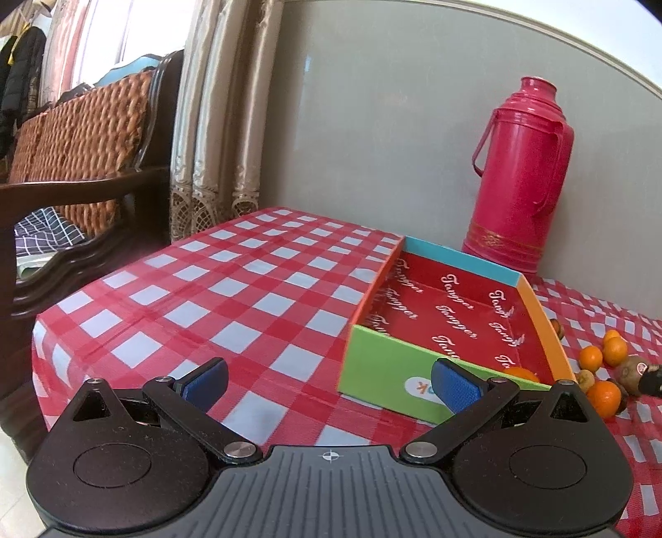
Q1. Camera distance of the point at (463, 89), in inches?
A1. About 18.6 in.

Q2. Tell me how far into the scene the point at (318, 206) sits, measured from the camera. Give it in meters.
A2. It's roughly 0.665 m from the lens.

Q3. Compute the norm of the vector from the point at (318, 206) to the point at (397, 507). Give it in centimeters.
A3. Looks like 65.8 cm.

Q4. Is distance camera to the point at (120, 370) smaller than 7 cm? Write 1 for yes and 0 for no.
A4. 0

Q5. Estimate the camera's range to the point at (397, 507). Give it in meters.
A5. Depth: 0.044 m.

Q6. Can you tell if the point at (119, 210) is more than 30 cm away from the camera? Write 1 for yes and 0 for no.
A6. 1

